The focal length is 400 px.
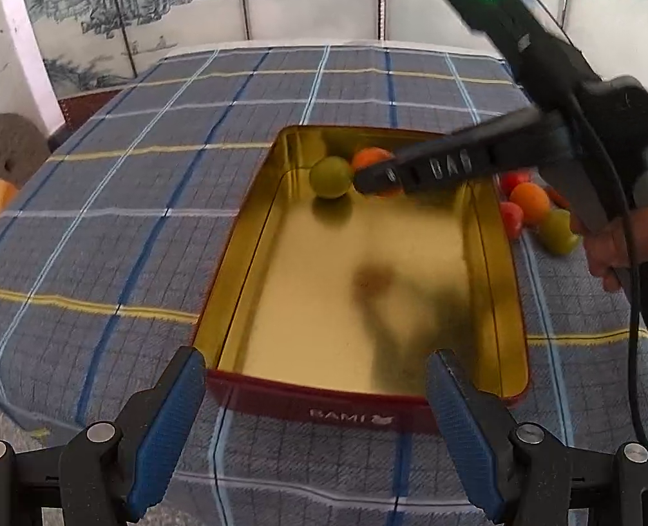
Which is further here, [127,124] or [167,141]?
[127,124]

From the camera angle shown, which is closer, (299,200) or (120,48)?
(299,200)

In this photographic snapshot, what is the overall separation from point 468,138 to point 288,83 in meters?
0.44

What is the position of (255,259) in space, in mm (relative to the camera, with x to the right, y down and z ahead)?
(-52, -2, 300)

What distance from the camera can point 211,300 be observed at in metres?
0.22

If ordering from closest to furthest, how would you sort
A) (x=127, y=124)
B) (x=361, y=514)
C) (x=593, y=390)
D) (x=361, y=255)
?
(x=361, y=514), (x=593, y=390), (x=361, y=255), (x=127, y=124)

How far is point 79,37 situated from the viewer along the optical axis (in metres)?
1.17

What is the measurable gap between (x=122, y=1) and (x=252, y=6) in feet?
1.69

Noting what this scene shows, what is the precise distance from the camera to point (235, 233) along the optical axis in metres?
0.25

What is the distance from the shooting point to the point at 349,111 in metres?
0.45

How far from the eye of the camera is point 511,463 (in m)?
0.07

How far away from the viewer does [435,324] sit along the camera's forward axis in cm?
25.7

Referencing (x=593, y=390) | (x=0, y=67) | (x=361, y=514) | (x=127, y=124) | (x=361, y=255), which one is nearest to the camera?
(x=361, y=514)

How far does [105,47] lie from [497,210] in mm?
1588

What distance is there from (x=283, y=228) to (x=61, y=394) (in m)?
0.22

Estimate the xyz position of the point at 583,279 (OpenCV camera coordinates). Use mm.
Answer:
(210, 15, 271)

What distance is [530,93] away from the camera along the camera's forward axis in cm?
13.5

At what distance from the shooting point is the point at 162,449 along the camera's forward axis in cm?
7.7

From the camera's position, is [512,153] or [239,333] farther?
[239,333]

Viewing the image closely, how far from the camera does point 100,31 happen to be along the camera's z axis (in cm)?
115.7

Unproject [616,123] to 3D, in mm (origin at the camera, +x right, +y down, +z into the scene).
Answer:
(114, -53, 116)

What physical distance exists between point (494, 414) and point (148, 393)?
0.269 ft

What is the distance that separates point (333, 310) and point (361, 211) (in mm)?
102
